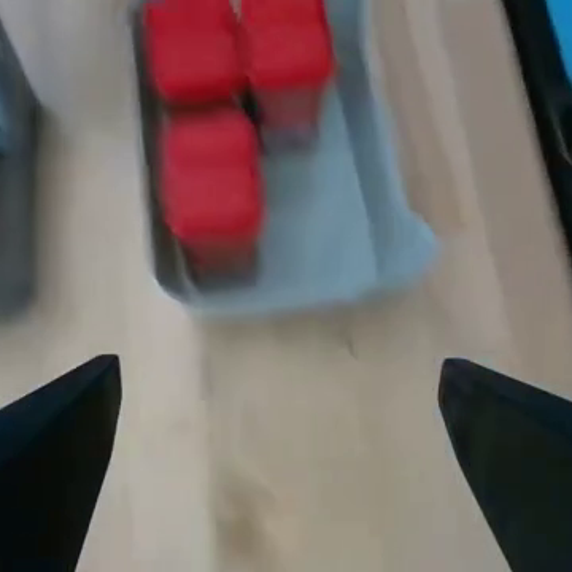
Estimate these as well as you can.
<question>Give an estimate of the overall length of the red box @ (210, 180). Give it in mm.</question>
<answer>83 millimetres end to end.</answer>
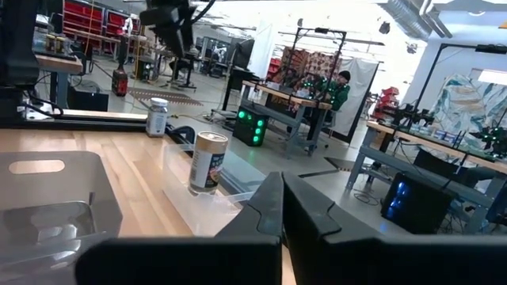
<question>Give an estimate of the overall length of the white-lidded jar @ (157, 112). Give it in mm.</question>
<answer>109 millimetres end to end.</answer>
